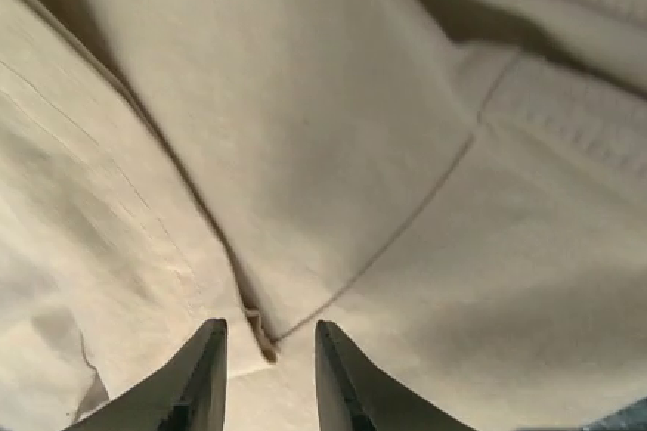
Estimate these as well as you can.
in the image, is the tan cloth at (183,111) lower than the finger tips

No.

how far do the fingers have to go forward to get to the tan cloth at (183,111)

It's 0.042 m.

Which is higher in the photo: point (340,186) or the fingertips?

In the photo, point (340,186) appears higher than the fingertips.

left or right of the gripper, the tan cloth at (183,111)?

Looks like left.

